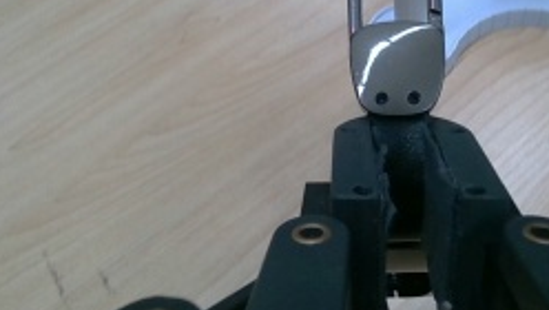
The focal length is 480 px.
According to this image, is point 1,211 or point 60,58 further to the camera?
point 60,58

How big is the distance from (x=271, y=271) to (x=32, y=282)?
0.251m

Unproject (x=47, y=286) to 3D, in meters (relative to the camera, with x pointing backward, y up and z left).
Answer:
(-0.276, -0.068, 0.116)

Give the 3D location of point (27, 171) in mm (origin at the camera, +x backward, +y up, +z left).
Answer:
(-315, -9, 146)

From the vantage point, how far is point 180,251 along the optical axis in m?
0.268

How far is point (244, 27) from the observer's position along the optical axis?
0.336 metres

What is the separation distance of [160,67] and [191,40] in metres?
0.028

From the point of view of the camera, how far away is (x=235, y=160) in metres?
0.287

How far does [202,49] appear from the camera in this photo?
33.4 cm

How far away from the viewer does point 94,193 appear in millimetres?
297

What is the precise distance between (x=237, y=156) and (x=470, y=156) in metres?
0.209

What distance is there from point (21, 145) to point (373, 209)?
0.991ft

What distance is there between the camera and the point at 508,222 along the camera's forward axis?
72mm

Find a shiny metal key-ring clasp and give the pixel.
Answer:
[395, 40]

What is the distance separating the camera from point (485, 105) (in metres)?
0.267

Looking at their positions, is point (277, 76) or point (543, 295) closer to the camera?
point (543, 295)

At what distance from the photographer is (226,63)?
324 mm

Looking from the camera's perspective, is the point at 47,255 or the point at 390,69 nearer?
the point at 390,69
